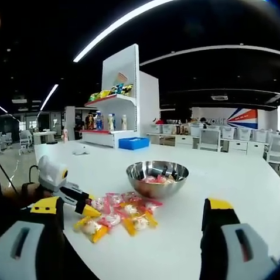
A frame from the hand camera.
the bowl at pixel (157, 177) observed depth: 41.7 centimeters
pixel (173, 230) compared to the blue bin at pixel (134, 143), nearer: pixel (173, 230)
3D distance between the blue bin at pixel (134, 143) and pixel (83, 156): 45.7 centimeters
lens-to-pixel (126, 208) distance: 28.7 centimeters
spatial distance pixel (39, 169) to the bowl at pixel (157, 177): 36.5 centimeters
pixel (145, 166) depth: 45.8 centimeters
deeper object, pixel (83, 156) vs pixel (97, 135): pixel (97, 135)
